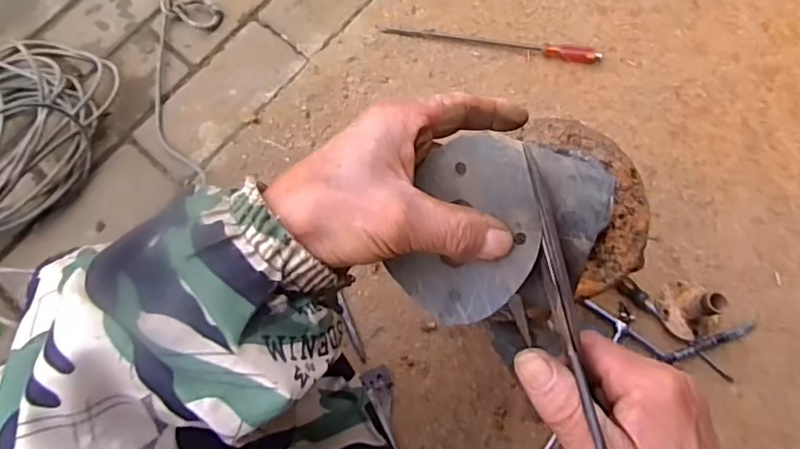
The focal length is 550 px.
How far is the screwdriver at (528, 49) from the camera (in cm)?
93.3
